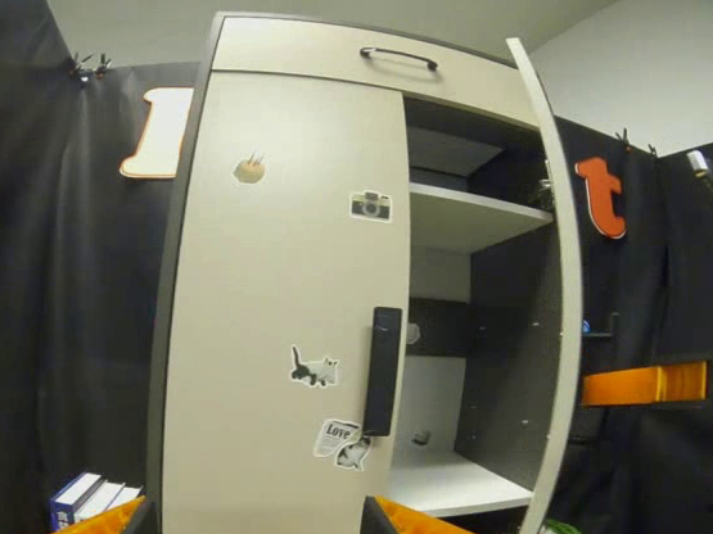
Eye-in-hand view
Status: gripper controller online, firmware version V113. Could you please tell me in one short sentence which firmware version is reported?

The reported firmware version is V113.

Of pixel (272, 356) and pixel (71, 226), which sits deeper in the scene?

Probably pixel (71, 226).

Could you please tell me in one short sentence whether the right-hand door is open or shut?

The right-hand door is open.

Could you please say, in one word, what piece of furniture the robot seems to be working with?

Cabinet

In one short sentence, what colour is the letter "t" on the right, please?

The letter "t" is red-orange.

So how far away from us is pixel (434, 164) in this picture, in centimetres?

About 80.5 cm from the camera.

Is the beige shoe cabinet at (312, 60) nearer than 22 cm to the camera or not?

No

